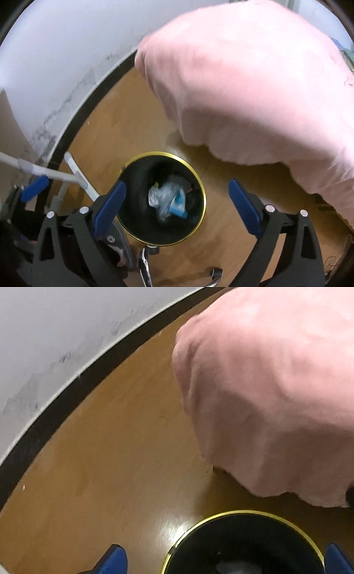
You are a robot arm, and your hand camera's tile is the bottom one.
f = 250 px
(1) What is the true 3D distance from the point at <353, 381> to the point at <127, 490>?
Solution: Around 57.2 cm.
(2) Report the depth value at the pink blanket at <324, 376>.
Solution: It's roughly 28.6 cm from the lens.
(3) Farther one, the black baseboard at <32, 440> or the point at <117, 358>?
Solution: The point at <117, 358> is the farther one.
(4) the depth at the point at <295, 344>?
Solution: Roughly 32.1 cm.
